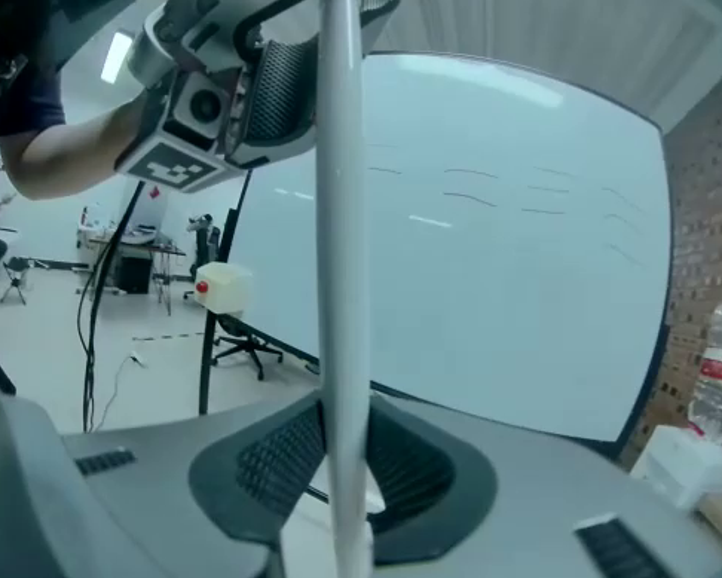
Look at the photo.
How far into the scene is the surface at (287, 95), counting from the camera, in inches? Somewhere near 4.3 inches.
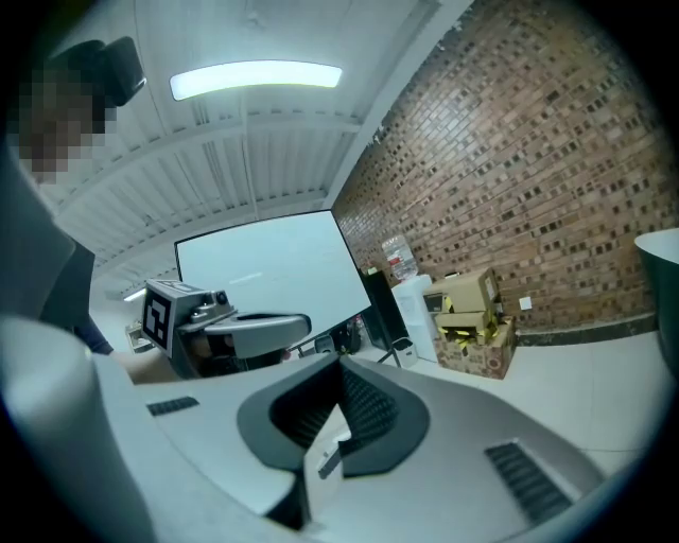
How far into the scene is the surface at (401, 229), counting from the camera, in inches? Somewhere near 65.7 inches.
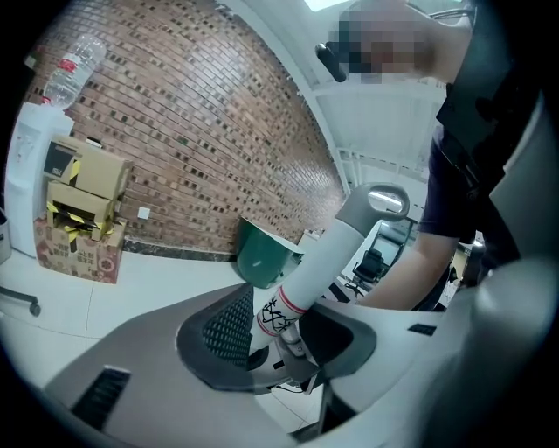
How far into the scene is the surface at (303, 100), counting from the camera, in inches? Somewhere near 55.0 inches.
